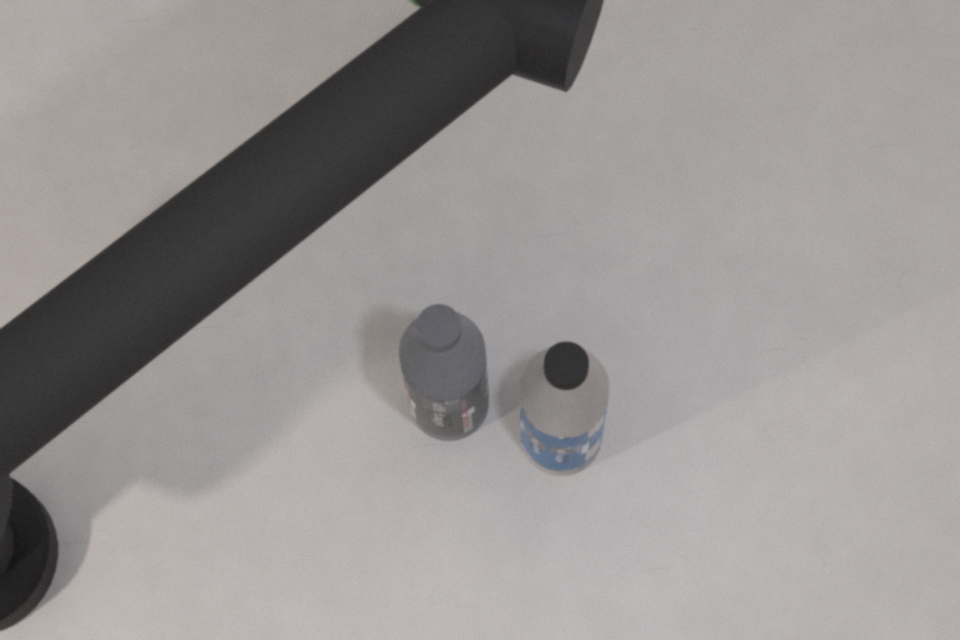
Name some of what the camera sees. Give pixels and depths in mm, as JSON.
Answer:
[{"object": "bottle", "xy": [445, 373], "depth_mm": 1269}]

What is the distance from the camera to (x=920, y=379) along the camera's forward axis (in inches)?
55.71

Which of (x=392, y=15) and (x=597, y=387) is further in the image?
(x=392, y=15)

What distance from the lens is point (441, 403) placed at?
1309 millimetres

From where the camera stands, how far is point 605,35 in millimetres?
1513

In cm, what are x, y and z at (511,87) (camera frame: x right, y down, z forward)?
(2.5, -18.7, 150.0)

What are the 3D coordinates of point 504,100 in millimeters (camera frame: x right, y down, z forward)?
(20, -176, 1496)

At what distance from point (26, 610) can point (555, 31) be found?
0.577m

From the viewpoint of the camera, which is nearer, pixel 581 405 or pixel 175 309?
pixel 175 309

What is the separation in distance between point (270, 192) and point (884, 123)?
578 mm

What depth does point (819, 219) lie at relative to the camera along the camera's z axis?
1.458m

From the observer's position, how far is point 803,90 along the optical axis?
1493mm

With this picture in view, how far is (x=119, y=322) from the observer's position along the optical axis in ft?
3.578

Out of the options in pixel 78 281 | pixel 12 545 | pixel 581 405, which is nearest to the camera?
pixel 78 281

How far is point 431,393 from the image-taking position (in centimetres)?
128.9

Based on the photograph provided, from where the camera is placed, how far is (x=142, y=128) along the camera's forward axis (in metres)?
1.496

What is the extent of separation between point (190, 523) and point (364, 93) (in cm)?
40.5

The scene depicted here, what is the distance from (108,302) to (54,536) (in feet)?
1.143
